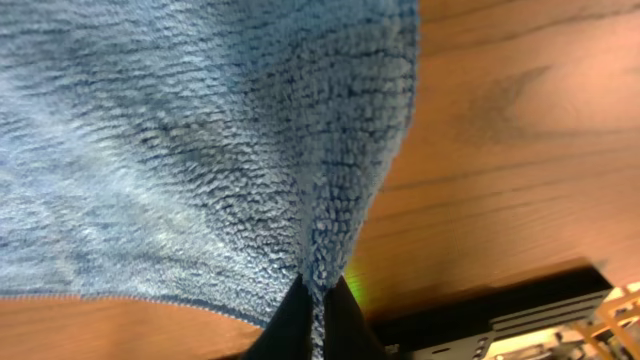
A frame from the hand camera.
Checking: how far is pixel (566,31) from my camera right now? Approx. 4.9 inches
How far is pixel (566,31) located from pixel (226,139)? Approx. 5.5 inches
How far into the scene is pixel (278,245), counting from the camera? Approx. 6.3 inches
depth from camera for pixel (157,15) Approx. 3.9 inches
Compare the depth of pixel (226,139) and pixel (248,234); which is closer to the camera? Pixel (226,139)
